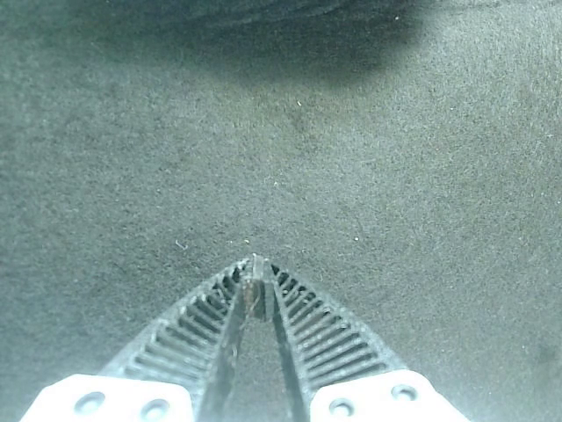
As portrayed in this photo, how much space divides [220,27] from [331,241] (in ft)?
0.347

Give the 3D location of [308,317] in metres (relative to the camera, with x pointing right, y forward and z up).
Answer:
(0.008, 0.100, -0.028)

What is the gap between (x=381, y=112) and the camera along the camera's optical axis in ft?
0.612

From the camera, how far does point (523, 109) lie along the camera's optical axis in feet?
0.677

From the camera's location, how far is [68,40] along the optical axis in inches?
6.37

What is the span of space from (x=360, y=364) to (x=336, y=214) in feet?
0.296

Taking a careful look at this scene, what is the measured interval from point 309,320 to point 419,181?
0.358 ft

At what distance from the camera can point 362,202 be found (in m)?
0.174

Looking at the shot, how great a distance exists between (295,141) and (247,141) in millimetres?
21

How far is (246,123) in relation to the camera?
0.170 meters

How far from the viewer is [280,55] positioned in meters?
0.181

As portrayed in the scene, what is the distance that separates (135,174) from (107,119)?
2.6 cm

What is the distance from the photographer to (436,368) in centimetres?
16.6

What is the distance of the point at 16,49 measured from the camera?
0.507 feet

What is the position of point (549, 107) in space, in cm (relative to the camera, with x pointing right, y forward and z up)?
(14.4, 21.1, 5.2)

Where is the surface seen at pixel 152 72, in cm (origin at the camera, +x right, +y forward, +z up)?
(-5.2, 16.5, 5.5)

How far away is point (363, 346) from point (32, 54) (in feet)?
0.527

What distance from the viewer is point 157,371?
83mm
